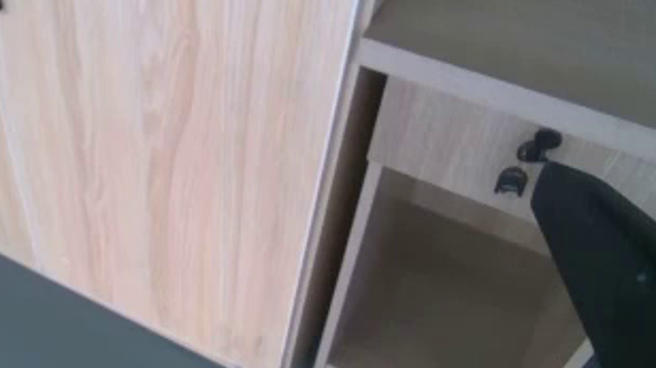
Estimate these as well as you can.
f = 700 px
**Question:** Next: point 469,349 or point 312,262, which is closer to the camera?
**Answer:** point 312,262

**Question:** What's farther from the viewpoint: point 499,218 or point 84,124?
**Answer:** point 499,218

**Question:** How far does point 437,347 lie from the point of view of this shot in millimetres? Leave out the unit.
**Answer:** 1119

**Question:** distance point 84,124 and point 237,309
In millimetres, please. Leave out the unit.
**Answer:** 340

**Question:** Which is farther away in this picture, point 179,175 or point 237,309?
**Answer:** point 237,309

